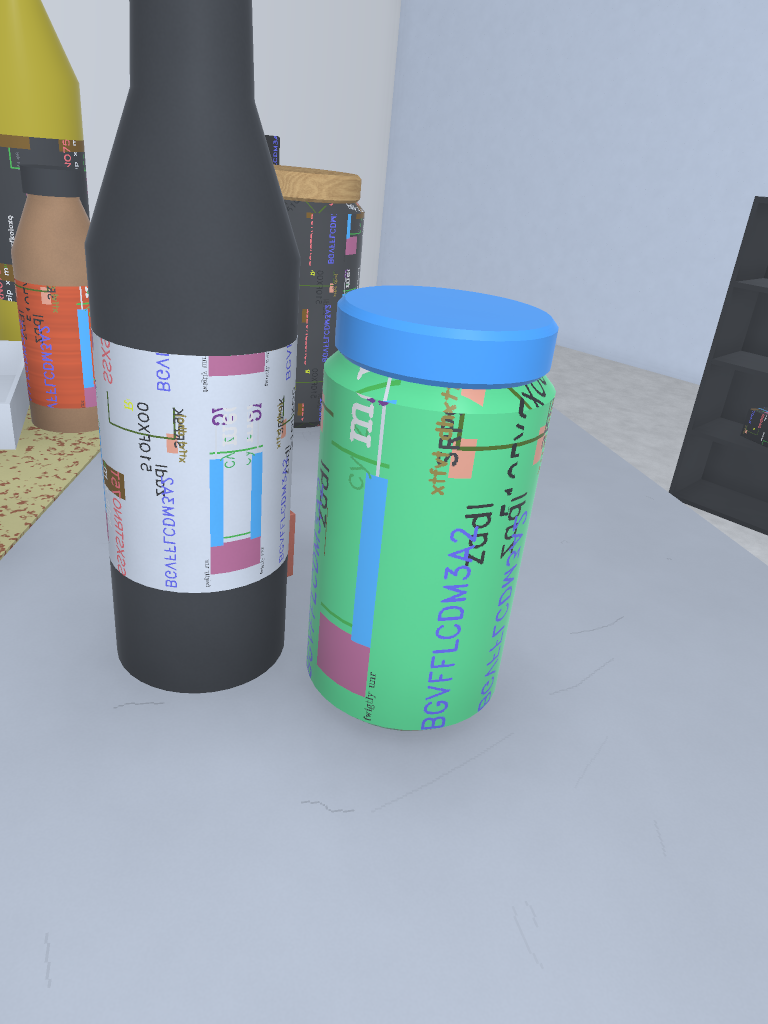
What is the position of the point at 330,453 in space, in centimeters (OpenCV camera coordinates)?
(-1.5, -1.7, 21.1)

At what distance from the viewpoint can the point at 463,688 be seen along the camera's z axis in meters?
0.233

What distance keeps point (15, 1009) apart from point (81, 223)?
366 mm

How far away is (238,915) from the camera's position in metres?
0.180

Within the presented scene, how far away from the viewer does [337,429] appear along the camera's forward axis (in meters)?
0.205

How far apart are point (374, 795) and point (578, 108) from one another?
3680 mm

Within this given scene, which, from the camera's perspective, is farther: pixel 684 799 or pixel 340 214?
pixel 340 214

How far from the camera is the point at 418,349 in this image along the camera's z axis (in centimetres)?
18.5

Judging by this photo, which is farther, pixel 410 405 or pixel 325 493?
pixel 325 493

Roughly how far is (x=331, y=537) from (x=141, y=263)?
90 mm

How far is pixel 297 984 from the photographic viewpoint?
0.548ft

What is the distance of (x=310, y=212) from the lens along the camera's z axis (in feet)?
1.375

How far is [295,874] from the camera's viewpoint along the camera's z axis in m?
0.192

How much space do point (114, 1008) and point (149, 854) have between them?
0.038 meters

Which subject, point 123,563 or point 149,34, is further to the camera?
point 123,563

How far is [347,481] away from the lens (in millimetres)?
207

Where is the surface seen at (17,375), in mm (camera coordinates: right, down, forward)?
(-216, -81, 438)

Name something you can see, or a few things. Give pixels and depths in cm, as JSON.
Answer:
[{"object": "jar", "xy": [424, 498], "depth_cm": 19.8}]
